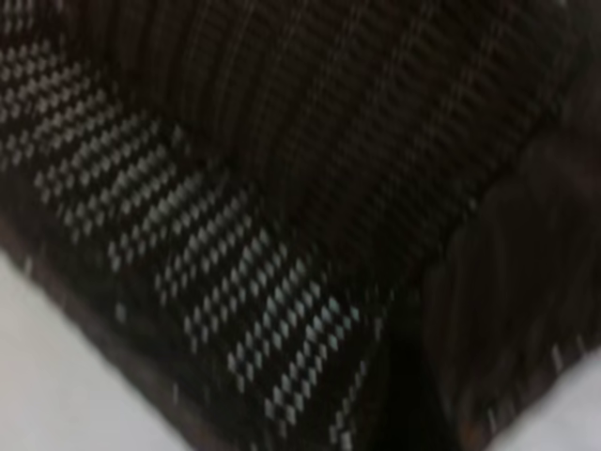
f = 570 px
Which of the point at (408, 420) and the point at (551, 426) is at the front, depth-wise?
point at (408, 420)
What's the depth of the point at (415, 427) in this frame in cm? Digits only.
8.8
